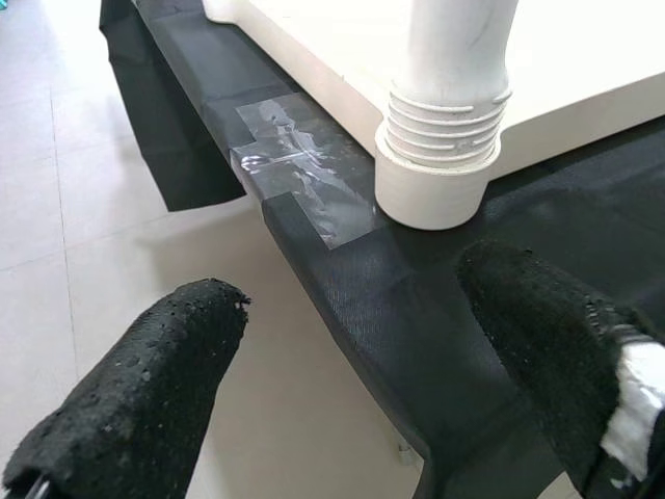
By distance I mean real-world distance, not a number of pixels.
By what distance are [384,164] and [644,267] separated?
12.1 centimetres

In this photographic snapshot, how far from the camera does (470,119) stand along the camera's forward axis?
0.517 ft

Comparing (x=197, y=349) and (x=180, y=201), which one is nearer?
(x=197, y=349)

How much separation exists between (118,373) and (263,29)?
33.9 centimetres

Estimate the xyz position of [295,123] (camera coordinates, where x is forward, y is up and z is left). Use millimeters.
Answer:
(280, 84, 28)

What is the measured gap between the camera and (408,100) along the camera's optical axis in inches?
6.32

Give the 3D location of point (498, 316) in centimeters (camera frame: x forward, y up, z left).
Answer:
(8.6, -1.4, -3.3)

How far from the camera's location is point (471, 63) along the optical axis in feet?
0.481

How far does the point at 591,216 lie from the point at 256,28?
0.294 metres

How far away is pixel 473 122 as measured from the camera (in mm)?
158

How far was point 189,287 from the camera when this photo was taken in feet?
0.294

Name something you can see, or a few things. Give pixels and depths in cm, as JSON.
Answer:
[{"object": "socket", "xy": [430, 199], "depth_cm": 18.3}]

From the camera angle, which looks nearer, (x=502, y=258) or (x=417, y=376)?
(x=502, y=258)

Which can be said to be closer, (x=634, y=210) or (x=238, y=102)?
(x=634, y=210)

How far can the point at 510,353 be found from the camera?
0.084 m

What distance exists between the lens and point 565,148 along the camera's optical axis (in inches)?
9.20

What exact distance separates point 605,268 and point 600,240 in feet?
0.058

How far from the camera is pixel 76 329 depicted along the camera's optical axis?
103.4 cm
